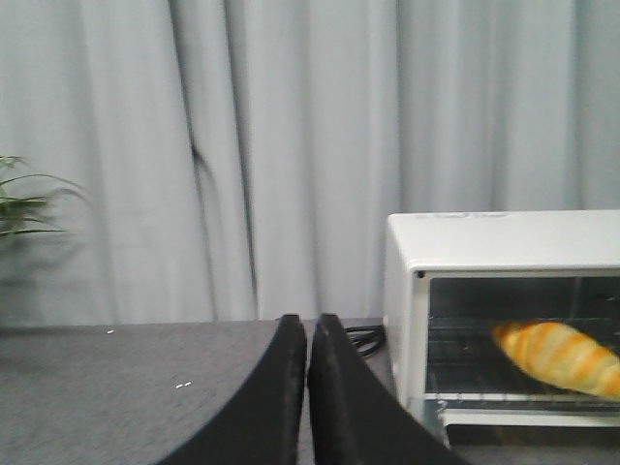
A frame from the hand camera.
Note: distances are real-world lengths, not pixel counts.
Prompt: What distance separates the point at 451,29 from the point at 534,181? Reply in plain English.
Response: Straight-line distance, the point at 451,29 to the point at 534,181: 26.9 centimetres.

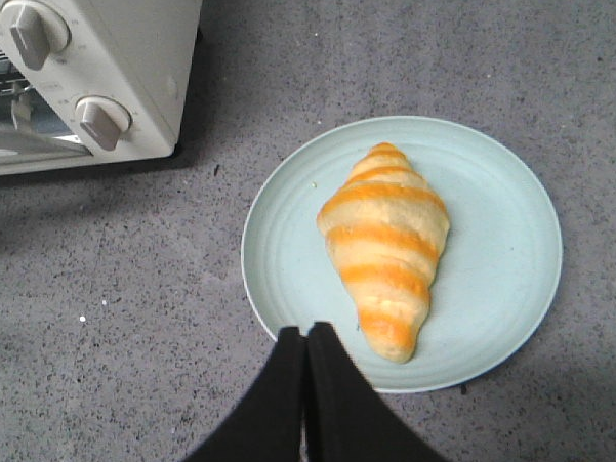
Prompt: What distance separates the point at 138,348 from the point at 590,58? Reply in plain English.
Response: Straight-line distance, the point at 138,348 to the point at 590,58: 40.8 centimetres.

